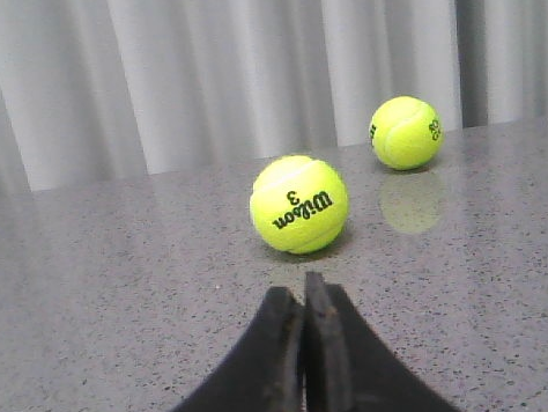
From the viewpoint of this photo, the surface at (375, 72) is 25.7 in away.
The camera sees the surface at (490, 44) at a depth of 24.9 in.
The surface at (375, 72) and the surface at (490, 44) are 5.2 in apart.
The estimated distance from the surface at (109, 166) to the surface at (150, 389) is 18.2 in.
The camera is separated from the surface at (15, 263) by 18.9 in.
